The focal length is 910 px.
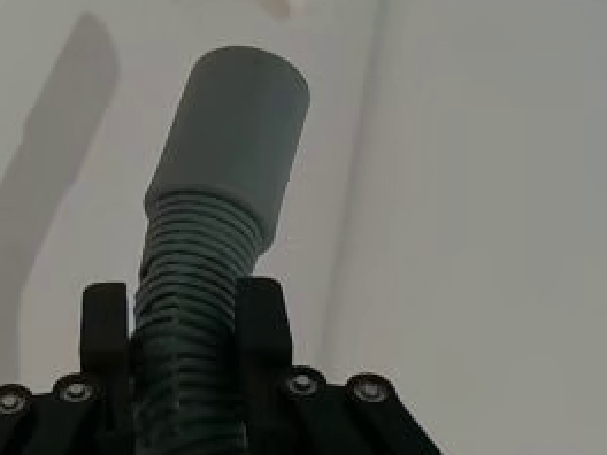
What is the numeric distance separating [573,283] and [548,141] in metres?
0.089

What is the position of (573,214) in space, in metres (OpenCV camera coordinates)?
(0.160, -0.008, 0.580)

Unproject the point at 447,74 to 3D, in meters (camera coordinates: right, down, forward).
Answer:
(0.089, -0.098, 0.600)

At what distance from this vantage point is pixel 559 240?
57.7 centimetres

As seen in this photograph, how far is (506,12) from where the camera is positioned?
2.008ft

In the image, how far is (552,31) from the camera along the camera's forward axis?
61.6 cm

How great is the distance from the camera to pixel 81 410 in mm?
144

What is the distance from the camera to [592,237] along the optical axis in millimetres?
581

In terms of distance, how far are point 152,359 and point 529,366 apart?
44.6 cm

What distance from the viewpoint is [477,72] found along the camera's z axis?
0.609 meters

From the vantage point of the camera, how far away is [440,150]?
0.594m

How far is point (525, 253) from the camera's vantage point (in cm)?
57.5

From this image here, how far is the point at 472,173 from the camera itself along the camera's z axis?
592 mm

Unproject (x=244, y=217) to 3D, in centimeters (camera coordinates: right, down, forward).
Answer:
(-1.2, -0.2, 17.5)
